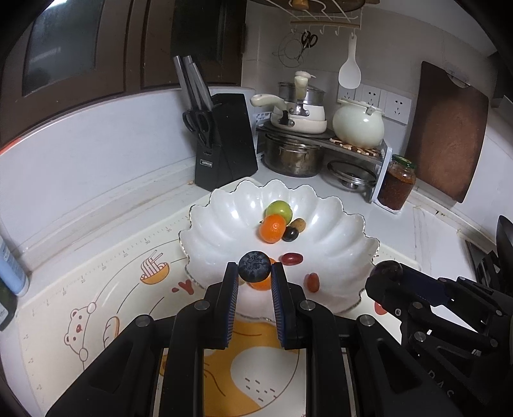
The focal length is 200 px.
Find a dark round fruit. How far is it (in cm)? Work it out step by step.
Position in the image: (255, 264)
Endpoints: (238, 266), (270, 266)
Size in pixels = 270 - 238 = 32 px
Physical size ~ 2.0 cm
Depth = focal length * physical size / size in pixels = 200 * 2.0 / 32 = 12.5 cm
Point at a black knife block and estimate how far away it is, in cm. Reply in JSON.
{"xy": [230, 159], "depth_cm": 45.1}
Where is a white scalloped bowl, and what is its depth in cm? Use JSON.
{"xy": [333, 245], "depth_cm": 32.3}
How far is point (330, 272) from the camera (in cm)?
28.3
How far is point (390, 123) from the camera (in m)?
0.475
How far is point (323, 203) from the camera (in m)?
0.358
